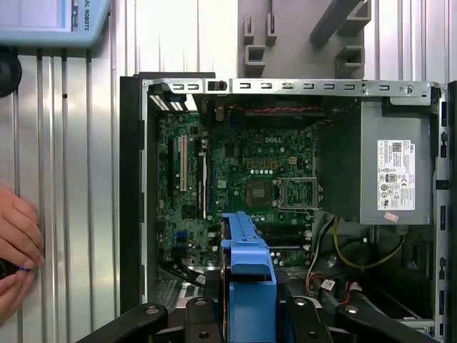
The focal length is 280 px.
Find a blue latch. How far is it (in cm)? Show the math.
Pixel: (253, 294)
Edge pixels: (231, 279), (274, 275)
Span in the image = √((274 − 231)² + (279 − 275)²) = 43 px
True span ≈ 2.0 cm
Distance from the camera = focal length × true span ÷ span in the image = 280 × 2.0 ÷ 43 = 13.0 cm
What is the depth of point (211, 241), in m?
0.435
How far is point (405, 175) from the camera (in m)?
0.311
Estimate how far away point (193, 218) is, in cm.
44.5
